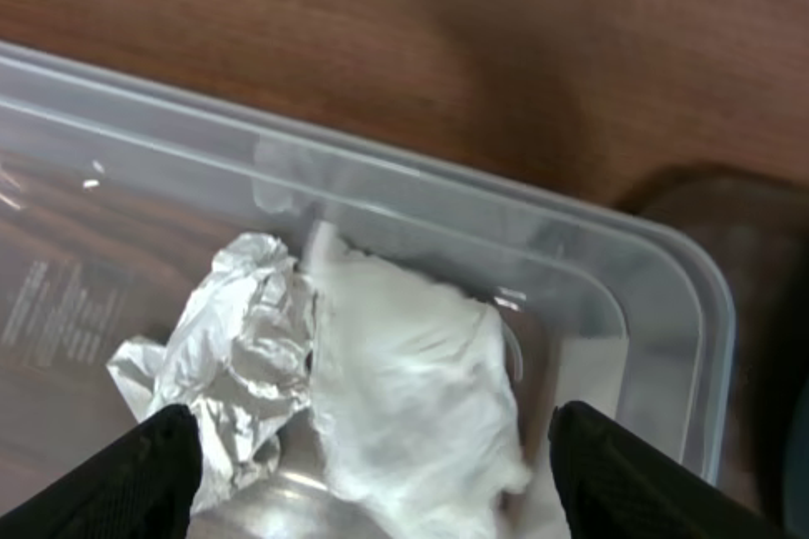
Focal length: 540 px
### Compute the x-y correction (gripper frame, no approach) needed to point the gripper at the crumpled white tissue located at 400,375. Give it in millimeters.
right: 11 millimeters, then down: 48 millimeters

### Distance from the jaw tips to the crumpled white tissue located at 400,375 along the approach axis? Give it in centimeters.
about 7.2 centimeters

